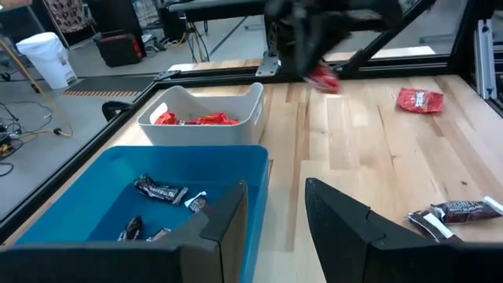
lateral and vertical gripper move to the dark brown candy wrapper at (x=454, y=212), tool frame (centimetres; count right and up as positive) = [21, -11]
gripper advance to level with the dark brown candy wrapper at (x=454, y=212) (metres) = 0.14
